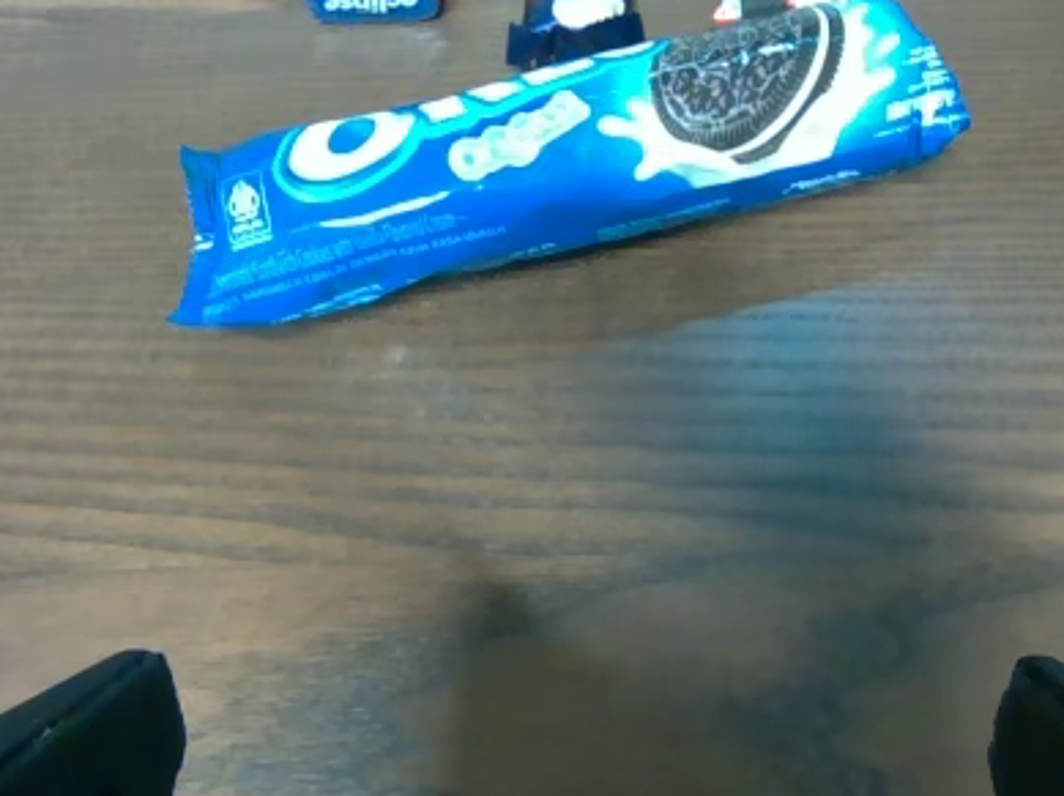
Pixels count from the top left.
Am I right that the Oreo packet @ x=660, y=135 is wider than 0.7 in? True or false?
True.

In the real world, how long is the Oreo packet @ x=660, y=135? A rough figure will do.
About 7 in.

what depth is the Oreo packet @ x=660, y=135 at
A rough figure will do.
About 8 in.

